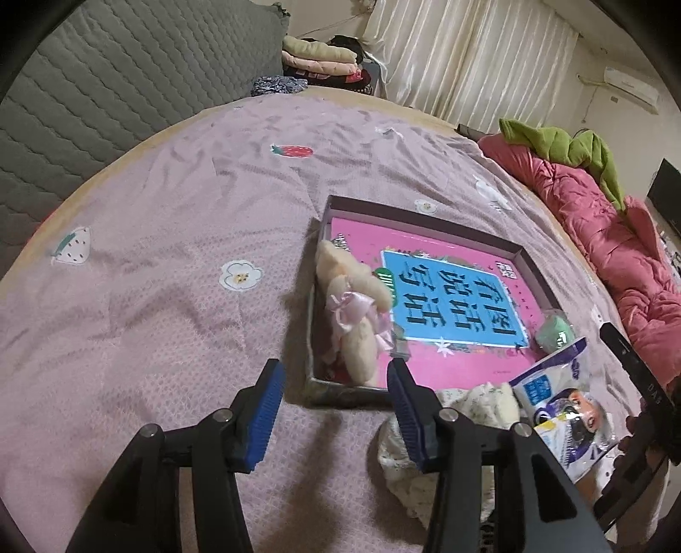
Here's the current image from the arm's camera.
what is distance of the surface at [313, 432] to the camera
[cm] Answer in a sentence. The z-distance from the camera to the surface at [313, 432] is 14.0 cm.
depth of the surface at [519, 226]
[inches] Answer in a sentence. In this image, the depth of the surface at [519, 226] is roughly 16.7 in.
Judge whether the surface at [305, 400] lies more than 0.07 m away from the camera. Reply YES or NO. YES.
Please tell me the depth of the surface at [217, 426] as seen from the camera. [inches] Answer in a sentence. Looking through the camera, the surface at [217, 426] is about 2.8 in away.
